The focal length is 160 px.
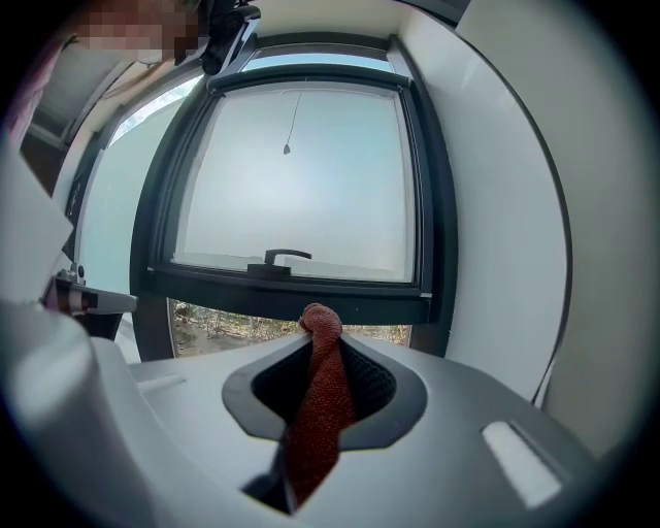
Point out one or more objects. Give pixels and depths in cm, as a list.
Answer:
- cloth (318, 403): 7.9 cm

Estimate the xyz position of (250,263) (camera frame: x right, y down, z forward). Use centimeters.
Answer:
(-22.8, 1.4, 41.6)

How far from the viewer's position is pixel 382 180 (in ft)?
1.46

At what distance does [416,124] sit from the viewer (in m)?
0.37

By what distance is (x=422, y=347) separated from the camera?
36.7 cm

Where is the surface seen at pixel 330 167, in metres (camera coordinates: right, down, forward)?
(0.002, -0.280, 0.439)

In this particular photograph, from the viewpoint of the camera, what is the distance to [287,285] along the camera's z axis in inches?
13.78

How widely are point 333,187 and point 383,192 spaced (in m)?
0.15

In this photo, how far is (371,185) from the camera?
1.451ft

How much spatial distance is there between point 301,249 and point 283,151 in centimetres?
33.3

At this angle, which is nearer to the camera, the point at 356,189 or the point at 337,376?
the point at 337,376

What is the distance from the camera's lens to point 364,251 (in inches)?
17.10

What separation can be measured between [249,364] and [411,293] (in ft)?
1.24

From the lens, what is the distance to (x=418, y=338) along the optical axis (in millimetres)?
388

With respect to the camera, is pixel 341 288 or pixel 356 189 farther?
pixel 356 189

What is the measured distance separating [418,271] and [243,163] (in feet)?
2.05

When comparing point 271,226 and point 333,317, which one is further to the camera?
point 271,226

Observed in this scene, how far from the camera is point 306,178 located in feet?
1.43
